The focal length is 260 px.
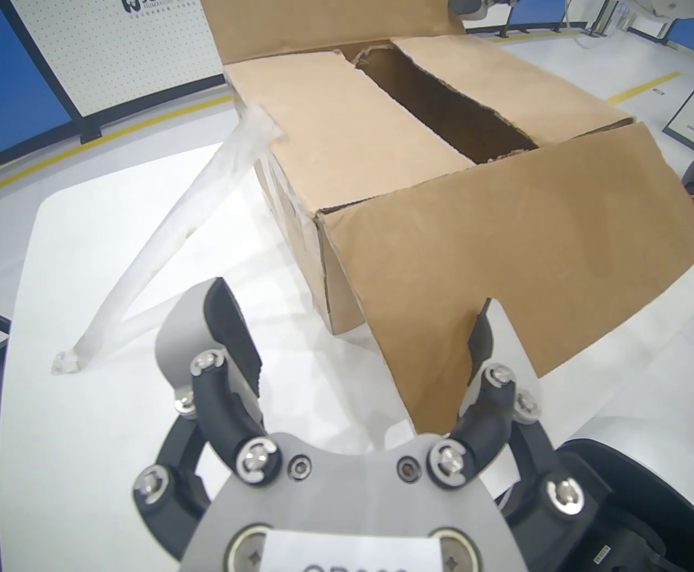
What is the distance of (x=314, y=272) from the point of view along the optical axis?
197 millimetres

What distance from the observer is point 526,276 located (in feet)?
0.450

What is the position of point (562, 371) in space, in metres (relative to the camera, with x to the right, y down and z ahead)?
(0.207, 0.083, 0.237)

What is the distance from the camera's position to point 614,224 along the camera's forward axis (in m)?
0.156

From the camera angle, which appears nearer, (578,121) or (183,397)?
(183,397)

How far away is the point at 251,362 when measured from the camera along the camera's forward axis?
11.0cm

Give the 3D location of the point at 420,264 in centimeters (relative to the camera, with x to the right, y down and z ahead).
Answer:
(3.6, -1.1, 12.8)

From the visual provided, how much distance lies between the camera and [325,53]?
257 millimetres

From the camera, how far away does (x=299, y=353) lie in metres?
0.255

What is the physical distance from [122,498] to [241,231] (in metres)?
0.285

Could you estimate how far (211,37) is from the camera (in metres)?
1.648

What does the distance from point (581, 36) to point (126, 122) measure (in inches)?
220.31

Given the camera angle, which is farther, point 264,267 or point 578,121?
point 264,267

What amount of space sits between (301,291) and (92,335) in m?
0.212

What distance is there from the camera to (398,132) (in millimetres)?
176

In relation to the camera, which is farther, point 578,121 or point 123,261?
point 123,261

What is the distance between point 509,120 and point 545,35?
4848mm

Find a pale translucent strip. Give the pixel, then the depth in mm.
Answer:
(172, 238), 199 mm
